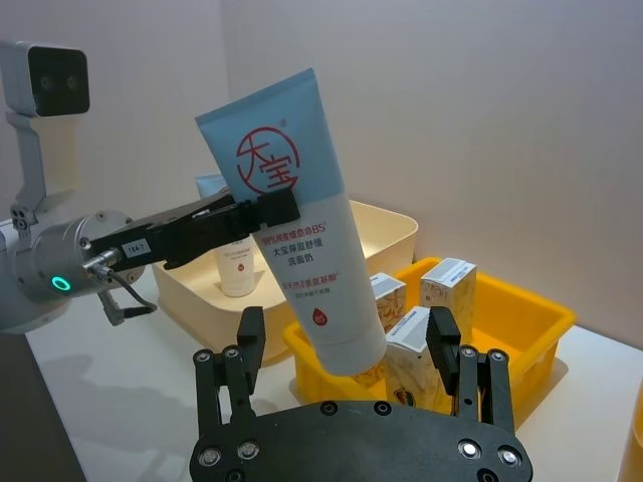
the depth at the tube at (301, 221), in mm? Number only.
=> 213
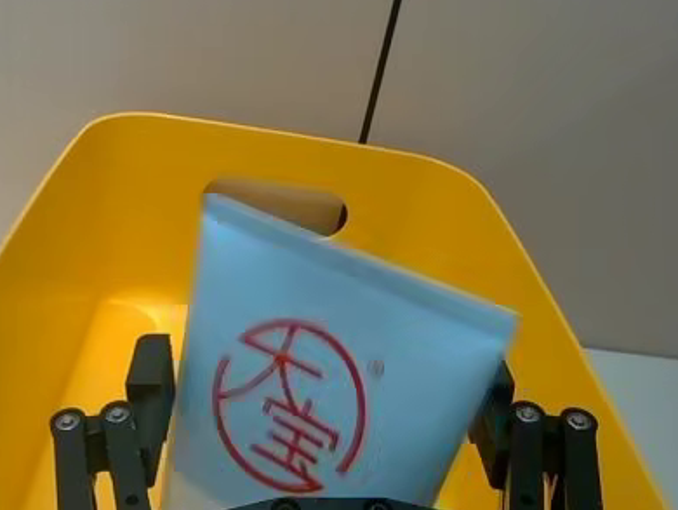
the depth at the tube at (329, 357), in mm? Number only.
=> 149
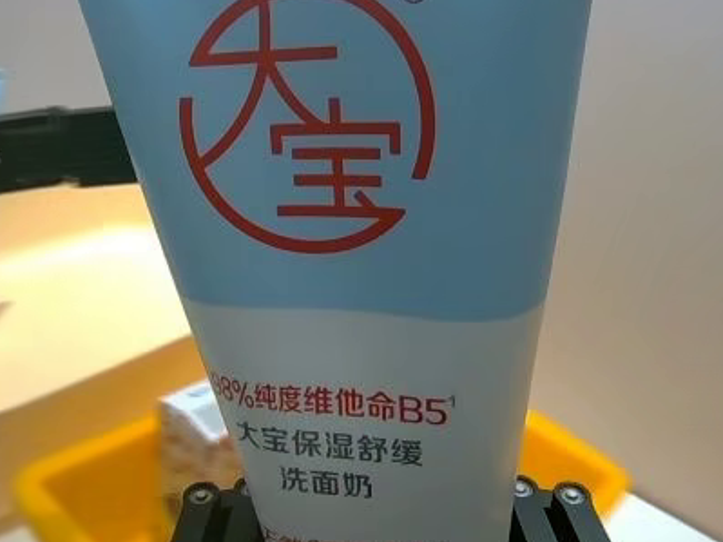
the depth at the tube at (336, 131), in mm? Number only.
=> 89
